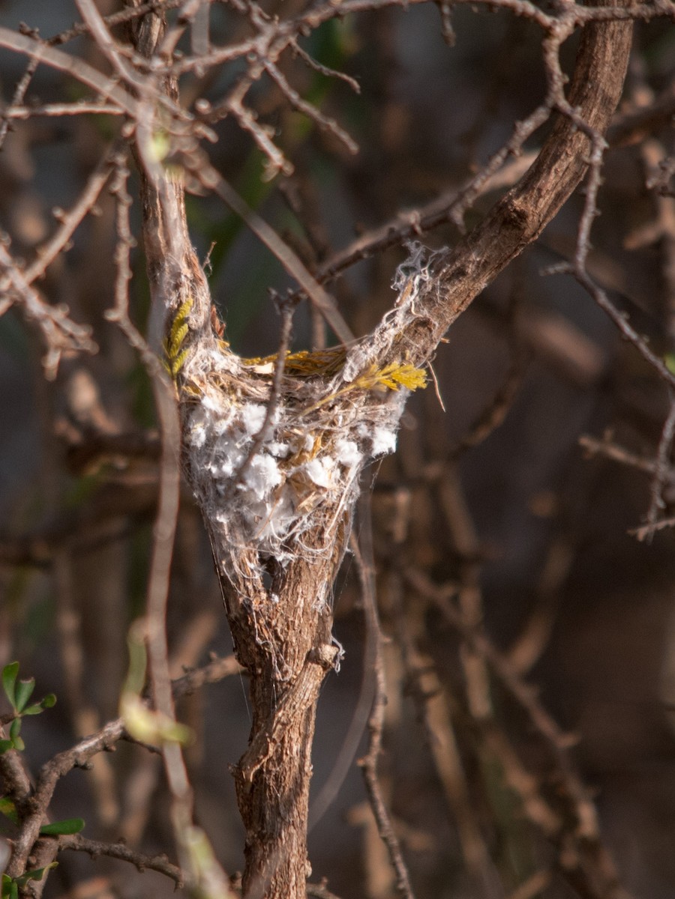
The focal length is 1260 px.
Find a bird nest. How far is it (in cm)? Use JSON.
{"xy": [289, 428], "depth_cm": 33.7}
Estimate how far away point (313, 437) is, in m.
0.34
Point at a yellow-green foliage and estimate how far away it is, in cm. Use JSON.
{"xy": [177, 340], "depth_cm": 33.1}
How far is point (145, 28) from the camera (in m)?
0.33
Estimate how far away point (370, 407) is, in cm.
33.5
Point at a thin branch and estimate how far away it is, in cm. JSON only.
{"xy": [123, 855], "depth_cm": 33.2}
